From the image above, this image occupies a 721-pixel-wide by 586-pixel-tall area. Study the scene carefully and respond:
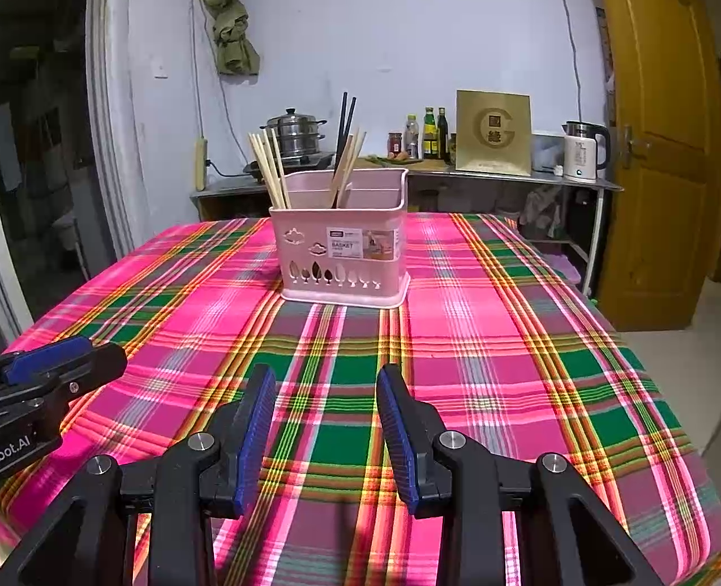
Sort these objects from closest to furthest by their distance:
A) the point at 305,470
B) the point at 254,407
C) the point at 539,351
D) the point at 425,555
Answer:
the point at 254,407 → the point at 425,555 → the point at 305,470 → the point at 539,351

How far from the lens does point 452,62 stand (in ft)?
4.483

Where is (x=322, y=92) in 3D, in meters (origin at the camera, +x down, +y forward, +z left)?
(-1.007, 1.536, 0.170)

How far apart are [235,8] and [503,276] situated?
73.27 inches

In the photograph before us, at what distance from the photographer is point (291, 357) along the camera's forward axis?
30.6 centimetres

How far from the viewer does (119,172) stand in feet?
3.383

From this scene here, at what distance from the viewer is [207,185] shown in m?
1.451

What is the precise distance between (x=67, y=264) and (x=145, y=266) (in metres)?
2.706

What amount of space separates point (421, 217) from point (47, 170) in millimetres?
3265

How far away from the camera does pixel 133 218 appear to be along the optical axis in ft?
3.695

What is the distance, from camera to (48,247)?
2173 mm

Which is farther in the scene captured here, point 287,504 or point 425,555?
point 287,504

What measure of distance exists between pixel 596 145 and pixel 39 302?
11.788ft

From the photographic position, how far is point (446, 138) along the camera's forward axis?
1.511 metres

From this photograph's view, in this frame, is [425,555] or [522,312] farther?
[522,312]

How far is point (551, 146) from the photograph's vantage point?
1268 millimetres

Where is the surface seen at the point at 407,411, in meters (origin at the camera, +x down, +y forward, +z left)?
(0.033, 0.092, -0.013)
